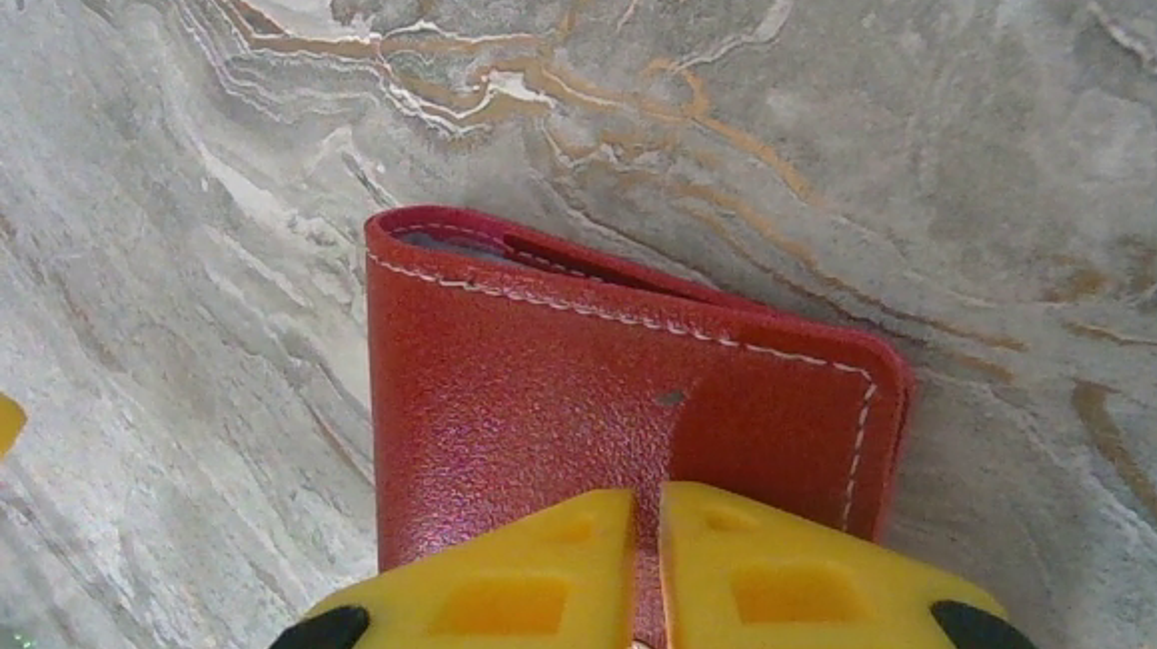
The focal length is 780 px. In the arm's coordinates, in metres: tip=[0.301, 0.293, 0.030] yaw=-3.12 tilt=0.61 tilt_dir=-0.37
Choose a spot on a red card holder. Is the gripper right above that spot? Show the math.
Red card holder: at (548, 370)
Spot straight below the gripper: (709, 466)
Error right in the image: about -0.013 m
Error up in the image: about 0.018 m
Image right, in the arm's axes = (cos(yaw), sin(yaw)) = (cos(-3.12), sin(-3.12)) = (-1.000, -0.022)
Image up, in the arm's axes = (-sin(yaw), cos(yaw)) = (0.022, -1.000)
Move = error right * image right + error up * image up = -0.013 * (-1.000, -0.022) + 0.018 * (0.022, -1.000) = (0.013, -0.018) m
Target = tip + move = (0.301, 0.293) + (0.013, -0.018) = (0.314, 0.275) m
Length of the move = sqrt(0.013^2 + (-0.018)^2) = 0.022 m
Lined up (within 0.02 m)? 0.022 >= 0.02, so no
